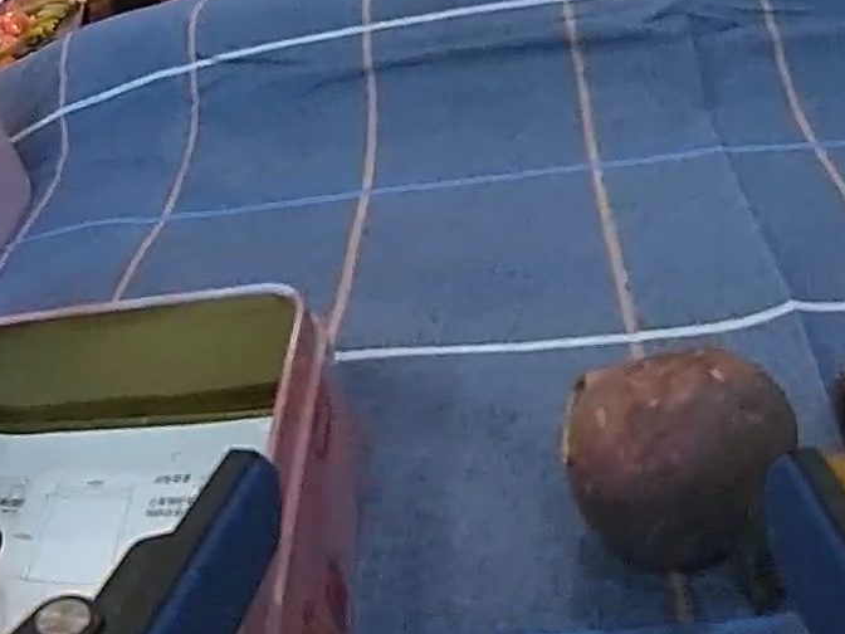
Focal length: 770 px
Question: How wide does the large purple-brown fruit at (672, 444) measure? I need it in m. Leave out the unit.
Answer: 0.047

